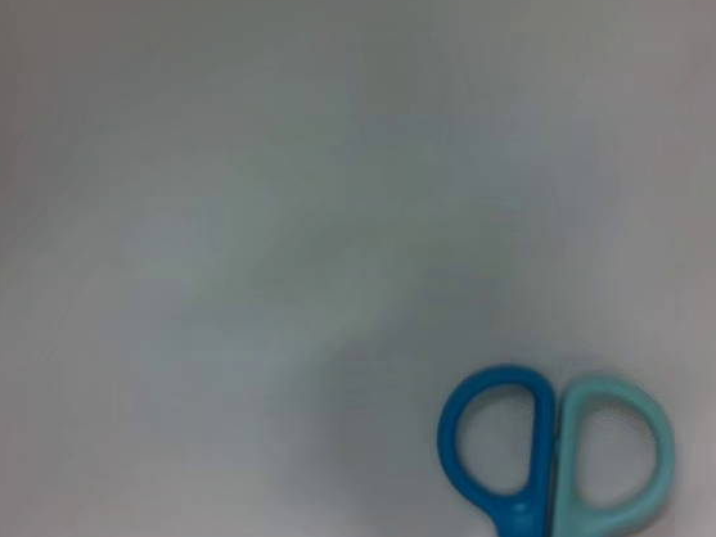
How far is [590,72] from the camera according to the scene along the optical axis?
184 mm

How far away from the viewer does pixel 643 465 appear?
0.178m

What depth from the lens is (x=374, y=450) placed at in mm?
186

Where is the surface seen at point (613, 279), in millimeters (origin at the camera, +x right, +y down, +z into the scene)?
(59, 3, 182)

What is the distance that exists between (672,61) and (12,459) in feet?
0.608

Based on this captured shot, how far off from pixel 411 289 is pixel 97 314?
78 mm

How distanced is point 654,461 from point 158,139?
0.457 feet

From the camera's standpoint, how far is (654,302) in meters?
0.181

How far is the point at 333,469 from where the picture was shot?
186 millimetres

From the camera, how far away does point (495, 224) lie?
18.5 cm

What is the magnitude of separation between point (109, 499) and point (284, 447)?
0.045 meters

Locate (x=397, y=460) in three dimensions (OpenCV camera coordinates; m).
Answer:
(0.009, 0.045, 0.185)

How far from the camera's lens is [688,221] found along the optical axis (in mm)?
181

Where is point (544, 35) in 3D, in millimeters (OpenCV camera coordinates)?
(44, -55, 185)

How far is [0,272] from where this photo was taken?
195 millimetres

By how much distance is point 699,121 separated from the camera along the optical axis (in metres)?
0.181

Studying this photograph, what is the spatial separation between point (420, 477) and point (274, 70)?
4.10 inches

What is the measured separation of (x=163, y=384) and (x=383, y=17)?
4.10 inches
